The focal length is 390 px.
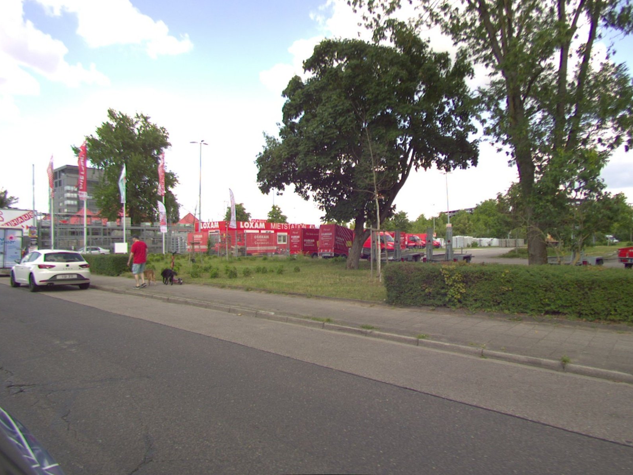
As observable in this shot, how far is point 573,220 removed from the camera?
1037 centimetres

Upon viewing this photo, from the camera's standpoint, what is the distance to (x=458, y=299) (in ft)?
26.7

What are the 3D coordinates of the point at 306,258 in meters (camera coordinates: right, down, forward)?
(-0.64, 1.42, 27.37)

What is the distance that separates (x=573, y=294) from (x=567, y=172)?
4.32 metres

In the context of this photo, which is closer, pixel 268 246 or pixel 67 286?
pixel 67 286

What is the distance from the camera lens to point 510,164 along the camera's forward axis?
16271 mm

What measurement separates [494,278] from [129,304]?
9.46 metres

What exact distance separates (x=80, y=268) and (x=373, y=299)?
35.8 feet

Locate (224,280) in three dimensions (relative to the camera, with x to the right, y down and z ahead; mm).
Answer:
(-3563, 1643, 15568)

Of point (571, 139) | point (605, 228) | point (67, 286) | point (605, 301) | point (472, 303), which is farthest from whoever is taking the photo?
point (67, 286)

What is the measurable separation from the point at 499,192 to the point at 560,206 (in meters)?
21.6

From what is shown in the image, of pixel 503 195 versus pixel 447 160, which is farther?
pixel 503 195

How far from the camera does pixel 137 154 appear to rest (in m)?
67.6

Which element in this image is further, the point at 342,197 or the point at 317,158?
the point at 342,197

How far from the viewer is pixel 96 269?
2086 centimetres

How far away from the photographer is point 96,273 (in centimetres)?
2097

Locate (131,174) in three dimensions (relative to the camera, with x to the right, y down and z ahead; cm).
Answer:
(-2721, -903, 5921)

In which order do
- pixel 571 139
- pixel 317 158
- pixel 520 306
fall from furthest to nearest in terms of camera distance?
pixel 317 158 → pixel 571 139 → pixel 520 306

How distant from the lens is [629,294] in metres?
6.24

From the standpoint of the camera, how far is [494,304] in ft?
25.1

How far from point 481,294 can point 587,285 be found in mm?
1836

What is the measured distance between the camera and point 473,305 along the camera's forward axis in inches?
313

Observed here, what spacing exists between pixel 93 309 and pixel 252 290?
4.28m
